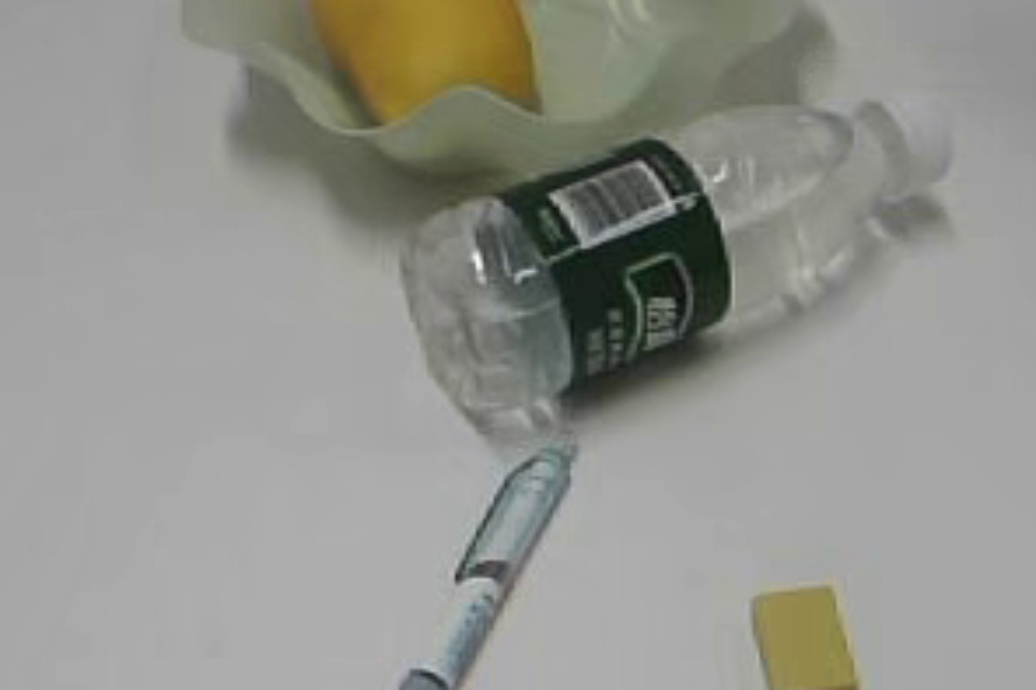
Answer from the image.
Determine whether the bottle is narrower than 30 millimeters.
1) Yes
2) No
2)
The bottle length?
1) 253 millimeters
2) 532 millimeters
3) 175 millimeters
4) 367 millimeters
3)
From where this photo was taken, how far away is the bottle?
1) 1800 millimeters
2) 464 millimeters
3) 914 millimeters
2)
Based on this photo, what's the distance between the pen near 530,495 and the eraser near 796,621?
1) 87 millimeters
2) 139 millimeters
1)
